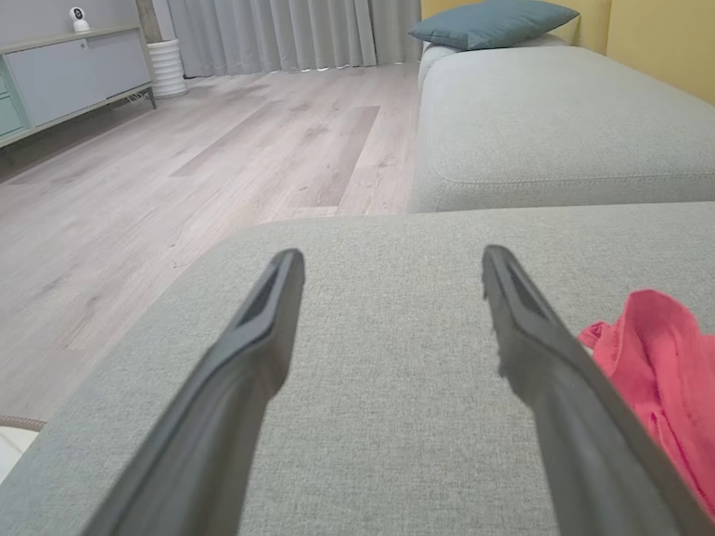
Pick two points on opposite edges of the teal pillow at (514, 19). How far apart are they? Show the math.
Physical span ≈ 64.2 cm
Opposite edges: (409, 33), (577, 12)
Apparent span = sqrt((577 - 409)^2 + (33 - 12)^2) = 169 px
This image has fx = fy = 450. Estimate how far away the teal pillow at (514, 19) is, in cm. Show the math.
Distance from the camera = focal length * physical span / apparent span = 450 * 64.2 / 169 = 170.9 cm
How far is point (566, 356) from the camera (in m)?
0.07
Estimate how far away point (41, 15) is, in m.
2.37
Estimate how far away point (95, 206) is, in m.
1.53
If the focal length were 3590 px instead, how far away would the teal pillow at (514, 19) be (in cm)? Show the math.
Distance from the camera = focal length * physical span / apparent span = 3590 * 64.2 / 169 = 1363.8 cm
